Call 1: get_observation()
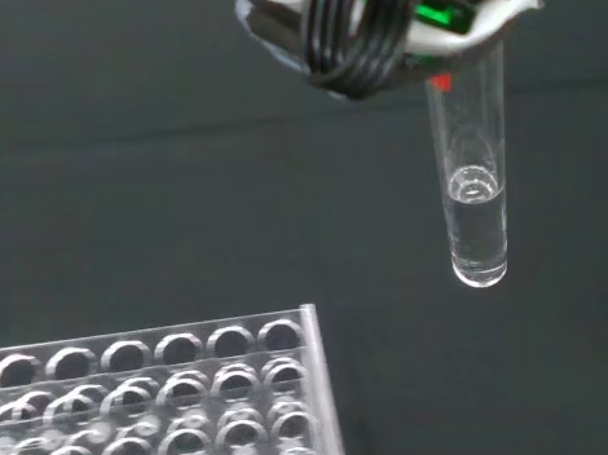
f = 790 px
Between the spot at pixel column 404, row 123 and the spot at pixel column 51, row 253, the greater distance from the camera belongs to the spot at pixel column 404, row 123.
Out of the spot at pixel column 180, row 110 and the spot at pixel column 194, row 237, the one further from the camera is the spot at pixel column 180, row 110.
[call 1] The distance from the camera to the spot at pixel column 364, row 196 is 53 cm.
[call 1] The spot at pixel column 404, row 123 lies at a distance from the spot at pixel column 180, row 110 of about 17 cm.
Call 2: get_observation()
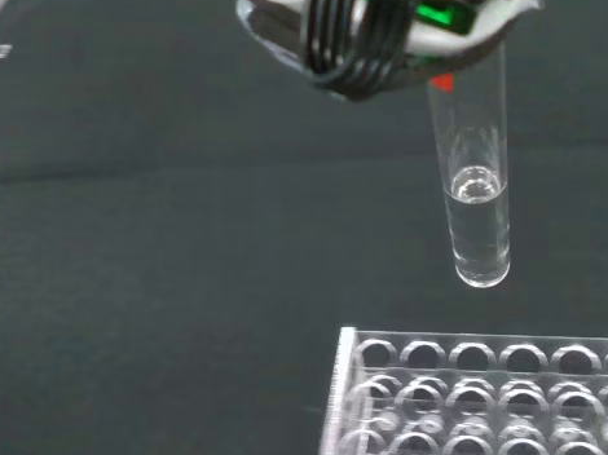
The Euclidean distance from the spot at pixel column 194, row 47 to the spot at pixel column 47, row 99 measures 14 cm.
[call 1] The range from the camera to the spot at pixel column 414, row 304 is 47 cm.
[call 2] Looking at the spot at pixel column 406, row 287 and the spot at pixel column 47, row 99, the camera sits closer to the spot at pixel column 406, row 287.
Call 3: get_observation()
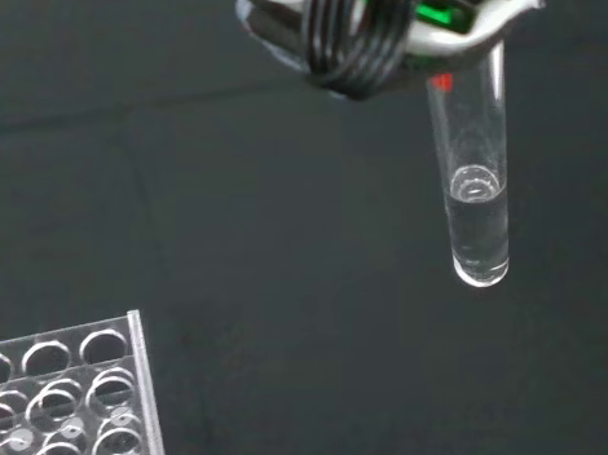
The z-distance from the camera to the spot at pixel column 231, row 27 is 63 cm.
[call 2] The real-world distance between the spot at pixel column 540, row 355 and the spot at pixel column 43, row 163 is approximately 42 cm.
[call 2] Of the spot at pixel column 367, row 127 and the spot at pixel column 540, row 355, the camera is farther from the spot at pixel column 367, row 127.
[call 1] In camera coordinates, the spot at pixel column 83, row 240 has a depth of 51 cm.
